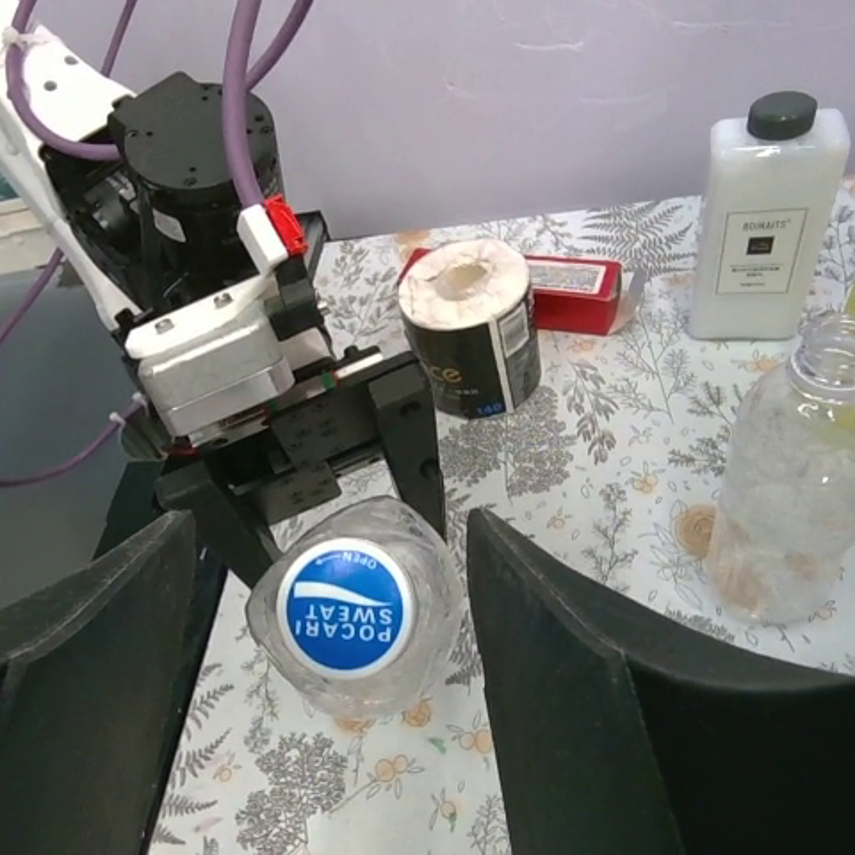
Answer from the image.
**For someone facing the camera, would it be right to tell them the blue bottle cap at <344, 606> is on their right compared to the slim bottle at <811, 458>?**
Yes.

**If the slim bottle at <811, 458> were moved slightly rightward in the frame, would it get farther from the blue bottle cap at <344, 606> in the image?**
Yes.

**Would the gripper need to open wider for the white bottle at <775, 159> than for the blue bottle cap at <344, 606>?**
Yes.

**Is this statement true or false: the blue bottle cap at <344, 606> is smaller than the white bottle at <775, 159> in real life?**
True.

